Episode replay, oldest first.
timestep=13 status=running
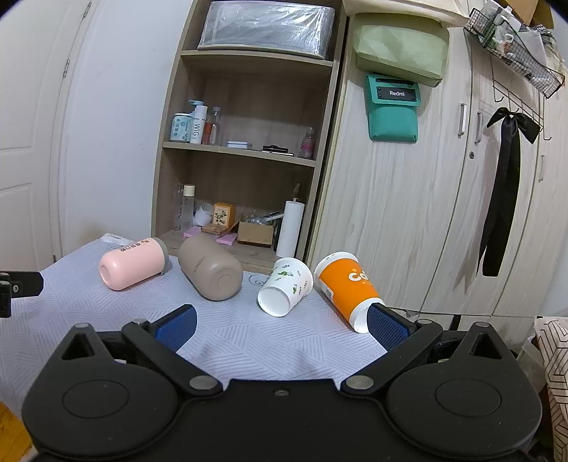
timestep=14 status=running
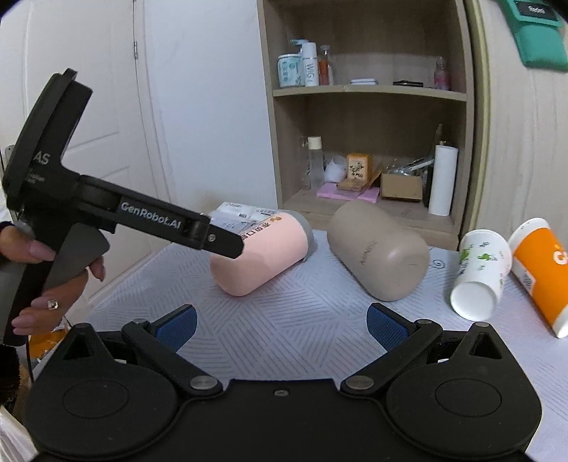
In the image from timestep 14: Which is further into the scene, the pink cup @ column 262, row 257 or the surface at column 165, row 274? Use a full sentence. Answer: Given the pink cup @ column 262, row 257 and the surface at column 165, row 274, the farther one from the lens is the surface at column 165, row 274.
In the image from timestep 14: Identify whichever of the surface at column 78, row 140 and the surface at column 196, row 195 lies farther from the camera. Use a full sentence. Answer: Of the surface at column 78, row 140 and the surface at column 196, row 195, the one with the larger depth is the surface at column 196, row 195.
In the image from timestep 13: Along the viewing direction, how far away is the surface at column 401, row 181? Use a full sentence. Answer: Seen from the camera, the surface at column 401, row 181 lies at a depth of 62.6 cm.
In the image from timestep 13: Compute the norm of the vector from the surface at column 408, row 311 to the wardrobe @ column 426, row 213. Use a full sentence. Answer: The segment joining the surface at column 408, row 311 and the wardrobe @ column 426, row 213 has a length of 30.8 cm.
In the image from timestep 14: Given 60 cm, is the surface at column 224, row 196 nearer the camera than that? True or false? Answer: False
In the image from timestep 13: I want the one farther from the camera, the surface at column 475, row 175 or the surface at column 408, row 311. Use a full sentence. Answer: Between the surface at column 408, row 311 and the surface at column 475, row 175, the one that lies farther from the camera is the surface at column 408, row 311.
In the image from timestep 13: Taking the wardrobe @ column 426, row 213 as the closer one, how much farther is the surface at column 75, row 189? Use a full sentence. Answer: Along the optical axis, the surface at column 75, row 189 is offset behind the wardrobe @ column 426, row 213 by 45.5 cm.
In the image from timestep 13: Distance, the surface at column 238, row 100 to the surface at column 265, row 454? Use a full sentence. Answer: In the real scene, the surface at column 238, row 100 and the surface at column 265, row 454 are separated by 105.5 cm, point to point.
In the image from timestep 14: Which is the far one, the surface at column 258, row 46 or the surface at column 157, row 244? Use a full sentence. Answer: Seen from the camera, of the surface at column 258, row 46 and the surface at column 157, row 244 the further one is the surface at column 157, row 244.
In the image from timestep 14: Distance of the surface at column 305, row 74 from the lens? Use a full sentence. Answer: From where the picture was taken, the surface at column 305, row 74 is about 55.7 cm away.
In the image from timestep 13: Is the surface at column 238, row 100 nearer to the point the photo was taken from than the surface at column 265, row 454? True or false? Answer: False
